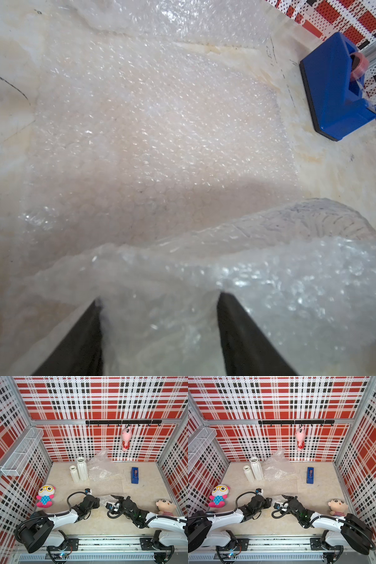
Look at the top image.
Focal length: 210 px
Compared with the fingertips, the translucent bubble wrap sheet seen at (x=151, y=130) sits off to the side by 0.9 cm left.
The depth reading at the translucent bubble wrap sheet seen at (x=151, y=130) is 19.2 cm.
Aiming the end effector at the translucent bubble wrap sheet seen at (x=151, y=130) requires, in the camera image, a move up.
